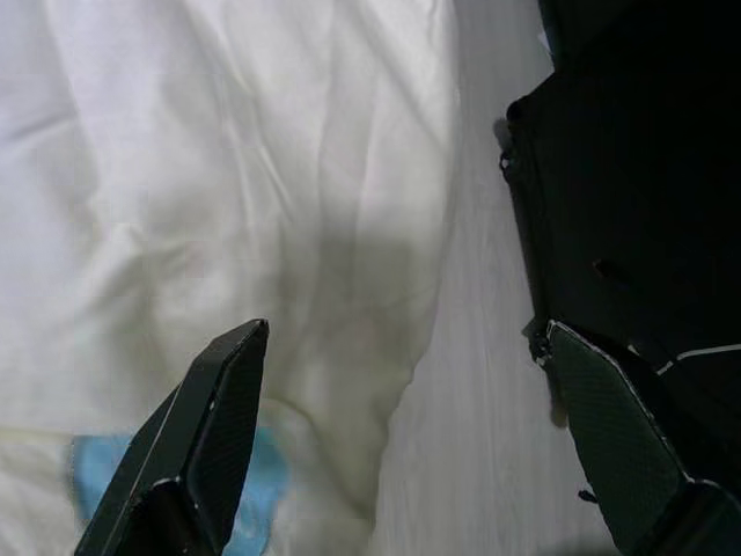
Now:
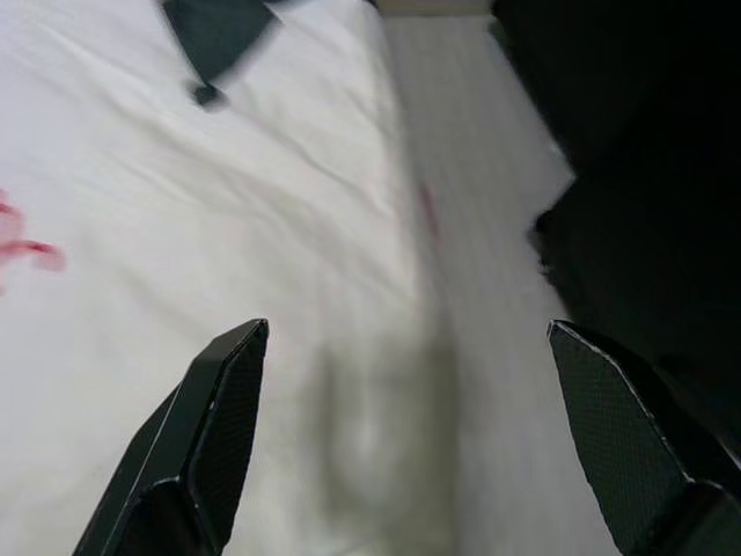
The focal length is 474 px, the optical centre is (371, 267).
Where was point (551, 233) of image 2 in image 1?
[522, 123]
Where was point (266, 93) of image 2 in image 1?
out of view
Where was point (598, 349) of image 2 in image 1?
on the gripper
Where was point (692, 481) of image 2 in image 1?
on the gripper
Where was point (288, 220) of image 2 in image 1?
out of view
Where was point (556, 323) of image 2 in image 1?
on the gripper
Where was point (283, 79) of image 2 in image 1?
out of view
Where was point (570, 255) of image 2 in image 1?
[536, 151]
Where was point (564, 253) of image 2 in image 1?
[530, 148]
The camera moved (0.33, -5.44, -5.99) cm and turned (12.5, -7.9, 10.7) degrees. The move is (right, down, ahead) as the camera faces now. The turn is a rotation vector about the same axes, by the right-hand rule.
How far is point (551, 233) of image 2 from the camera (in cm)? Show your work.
Match in image 1: (522, 123)
Lens distortion: small
Without the rotation = (522, 123) rotated by (-12.5, 7.9, -10.7) degrees = (568, 194)
Disparity in y = 194 − 233 = -39 px
Pixels from centre = 194 − 267 = -73 px
Depth = (focal length × move down − pixels from centre × move ahead) / disparity = (474 × (-5.44) − (-73) × (-5.99)) / (-39) = (-2578.56 − 437.27) / (-39) = -3015.83 / (-39) = 77.3 cm
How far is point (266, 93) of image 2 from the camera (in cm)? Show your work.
Match in image 1: out of view, so can't triangulate
Depth ≈ 28.0 cm
